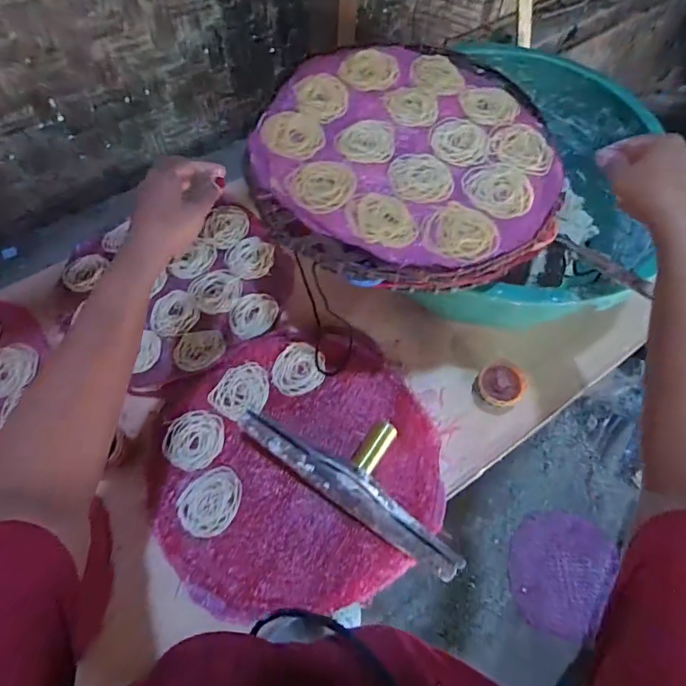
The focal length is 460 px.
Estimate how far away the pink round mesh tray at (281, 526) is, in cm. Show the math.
Opposite edges: (151, 478), (441, 478)
Real size ~ 38.8 cm
Apparent size = 441 - 151 = 290 px
Distance = focal length * real size / apparent size = 460 * 38.8 / 290 = 61.5 cm
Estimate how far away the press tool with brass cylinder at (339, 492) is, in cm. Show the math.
Opposite edges: (247, 410), (461, 569)
Real size ~ 33.9 cm
Apparent size = sqrt((461 - 247)**2 + (569 - 410)**2) = 267 px
Distance = focal length * real size / apparent size = 460 * 33.9 / 267 = 58.4 cm
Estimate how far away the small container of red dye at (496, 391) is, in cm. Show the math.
Opposite edges: (472, 387), (526, 387)
Real size ~ 7.7 cm
Apparent size = 526 - 472 = 54 px
Distance = focal length * real size / apparent size = 460 * 7.7 / 54 = 65.6 cm
